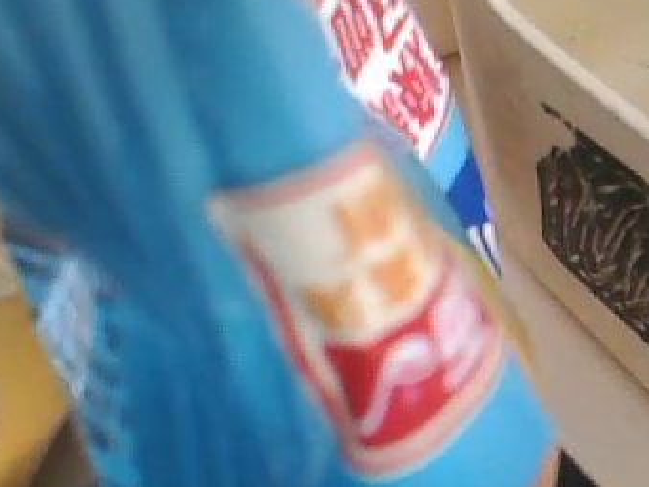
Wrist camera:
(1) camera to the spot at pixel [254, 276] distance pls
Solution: I'd say 5.7 cm.
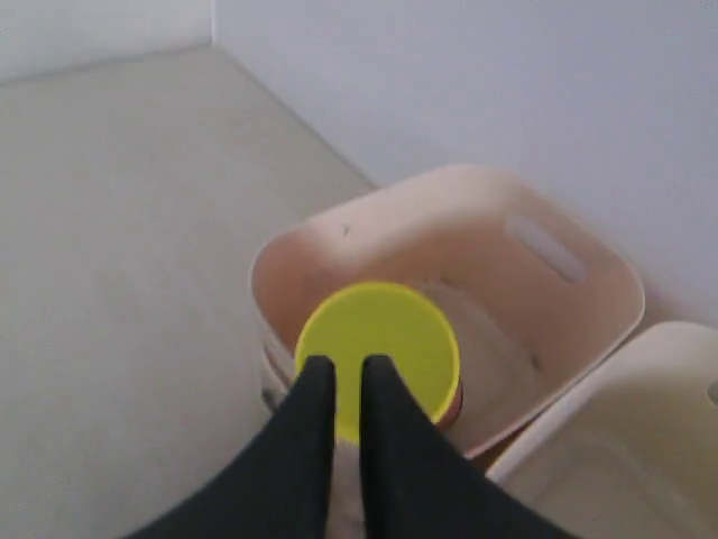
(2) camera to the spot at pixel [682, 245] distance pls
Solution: I'd say 38.3 cm.
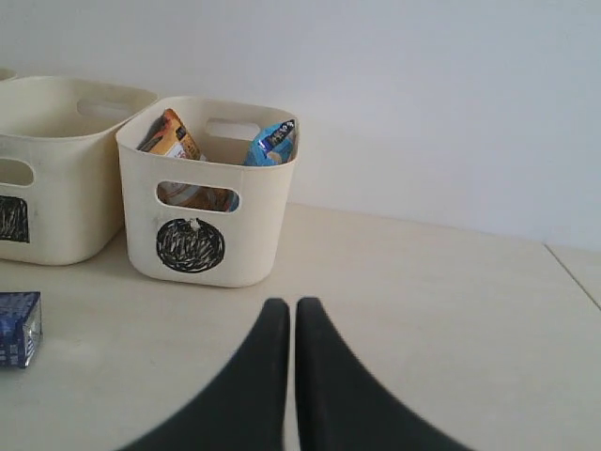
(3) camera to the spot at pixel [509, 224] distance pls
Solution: I'd say 69.3 cm.
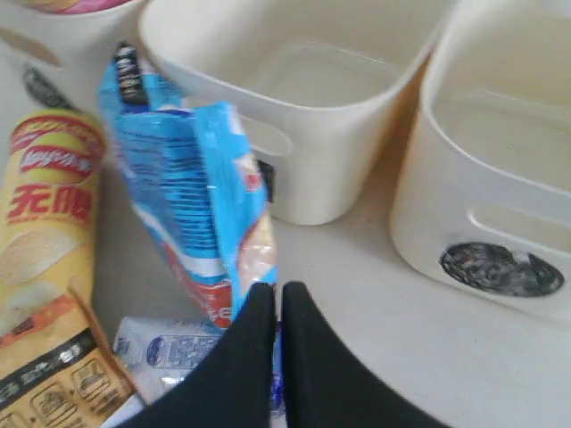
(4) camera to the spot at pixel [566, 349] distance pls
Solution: I'd say 29.5 cm.
